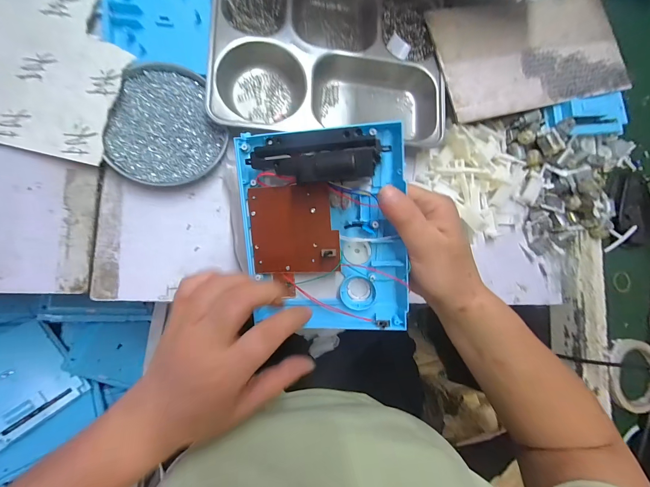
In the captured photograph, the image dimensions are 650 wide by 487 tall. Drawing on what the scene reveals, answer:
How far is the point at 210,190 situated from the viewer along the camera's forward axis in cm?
34.3

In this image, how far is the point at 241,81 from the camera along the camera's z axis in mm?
352

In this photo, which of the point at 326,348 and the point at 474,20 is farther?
the point at 474,20

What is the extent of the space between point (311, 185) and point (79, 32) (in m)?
0.319

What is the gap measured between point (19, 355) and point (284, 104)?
24.95 inches

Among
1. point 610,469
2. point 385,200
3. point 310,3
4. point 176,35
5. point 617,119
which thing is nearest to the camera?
point 385,200

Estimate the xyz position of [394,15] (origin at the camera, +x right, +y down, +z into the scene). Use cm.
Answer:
(8.8, -29.1, 36.8)

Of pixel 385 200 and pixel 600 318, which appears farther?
pixel 600 318

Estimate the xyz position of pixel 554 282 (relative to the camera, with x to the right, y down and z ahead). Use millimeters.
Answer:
(328, 55, 413)

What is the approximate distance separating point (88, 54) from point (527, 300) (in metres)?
0.609

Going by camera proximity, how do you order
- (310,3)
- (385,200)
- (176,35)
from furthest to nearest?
(310,3)
(176,35)
(385,200)

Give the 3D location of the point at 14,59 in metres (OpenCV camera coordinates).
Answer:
(-0.324, -0.193, 0.302)

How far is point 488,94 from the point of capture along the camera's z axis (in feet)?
1.211

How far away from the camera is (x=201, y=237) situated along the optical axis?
339 mm

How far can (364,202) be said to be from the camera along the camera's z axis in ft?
0.768

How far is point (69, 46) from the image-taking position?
309 millimetres

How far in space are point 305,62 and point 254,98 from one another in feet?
0.244

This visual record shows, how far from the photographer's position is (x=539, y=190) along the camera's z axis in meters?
0.400

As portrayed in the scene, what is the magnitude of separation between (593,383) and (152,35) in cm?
71.4

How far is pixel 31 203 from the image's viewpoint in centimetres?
30.4

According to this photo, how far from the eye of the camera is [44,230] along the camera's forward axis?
0.996 feet

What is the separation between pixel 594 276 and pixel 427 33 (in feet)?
1.328

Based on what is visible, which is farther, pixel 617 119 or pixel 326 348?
pixel 617 119
